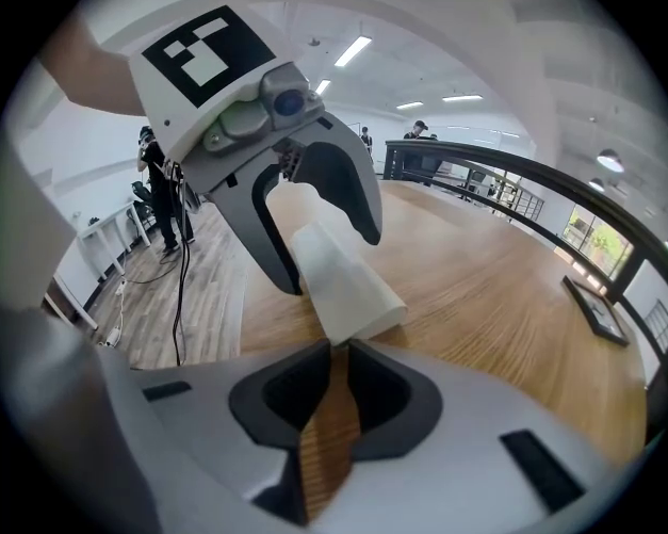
Does the gap between the lens and the point at (319,183) exceed 0.2 meters?
No
Does the gap between the lens and the point at (417,148) exceed 0.7 meters?
Yes
Does the gap between the lens and the point at (385,330) exceed 0.05 meters?
Yes
Does the gap between the lens and the point at (267,145) exceed 0.059 meters?
Yes
